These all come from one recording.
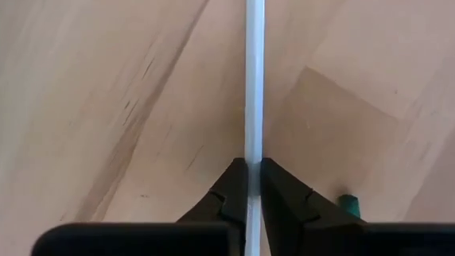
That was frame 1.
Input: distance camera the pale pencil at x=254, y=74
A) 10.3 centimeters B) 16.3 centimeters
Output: A)
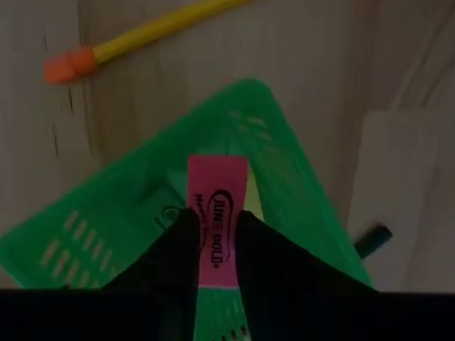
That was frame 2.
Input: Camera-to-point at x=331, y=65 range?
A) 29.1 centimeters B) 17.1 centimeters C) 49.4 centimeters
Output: B)
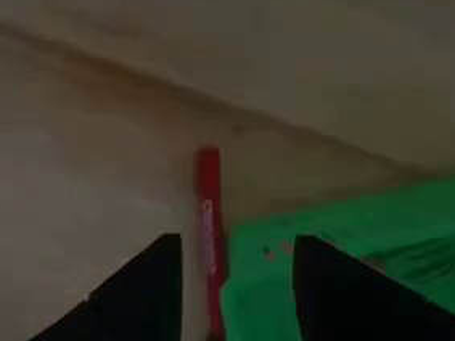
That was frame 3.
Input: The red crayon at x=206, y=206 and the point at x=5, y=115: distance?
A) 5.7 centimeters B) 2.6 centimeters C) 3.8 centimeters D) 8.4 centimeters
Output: D)
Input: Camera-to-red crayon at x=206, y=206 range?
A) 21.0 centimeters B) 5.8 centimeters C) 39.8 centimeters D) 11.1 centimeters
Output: A)
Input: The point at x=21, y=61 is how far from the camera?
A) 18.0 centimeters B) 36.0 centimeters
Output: A)
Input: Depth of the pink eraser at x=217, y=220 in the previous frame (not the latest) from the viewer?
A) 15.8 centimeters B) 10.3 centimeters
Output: B)
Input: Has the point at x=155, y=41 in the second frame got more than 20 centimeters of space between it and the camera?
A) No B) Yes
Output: A)
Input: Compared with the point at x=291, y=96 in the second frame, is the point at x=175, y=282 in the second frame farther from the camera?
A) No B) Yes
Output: A)
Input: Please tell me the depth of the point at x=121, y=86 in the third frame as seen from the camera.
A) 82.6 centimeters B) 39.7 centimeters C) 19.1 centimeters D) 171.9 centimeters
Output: C)
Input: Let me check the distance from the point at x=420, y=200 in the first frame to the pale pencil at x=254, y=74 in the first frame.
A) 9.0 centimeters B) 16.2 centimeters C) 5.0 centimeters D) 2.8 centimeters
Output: A)
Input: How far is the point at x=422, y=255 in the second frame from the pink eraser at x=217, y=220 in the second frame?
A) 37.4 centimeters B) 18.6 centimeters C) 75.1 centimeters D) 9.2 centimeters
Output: B)
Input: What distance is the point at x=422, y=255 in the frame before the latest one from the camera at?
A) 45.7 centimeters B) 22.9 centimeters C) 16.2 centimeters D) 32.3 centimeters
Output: B)
